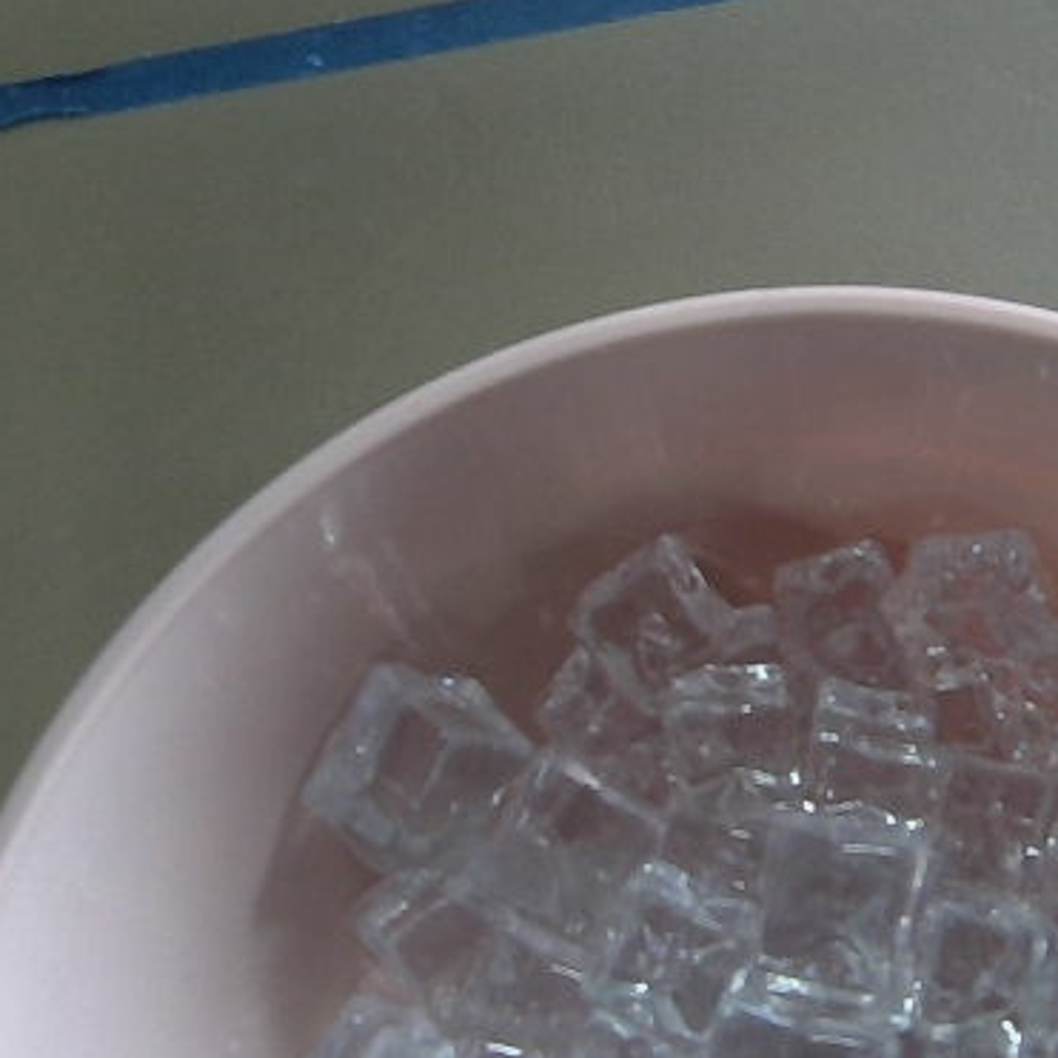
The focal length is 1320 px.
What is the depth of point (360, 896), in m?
0.20
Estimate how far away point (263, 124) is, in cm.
26.2
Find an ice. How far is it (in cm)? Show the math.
Pixel: (409, 777)
Opposite edges: (363, 855), (469, 680)
Apparent size = √((469 - 363)² + (855 - 680)²) = 205 px
Actual size ≈ 3.1 cm
Depth = focal length · actual size / apparent size = 1320 · 3.1 / 205 = 20.0 cm
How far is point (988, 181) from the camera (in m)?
0.26
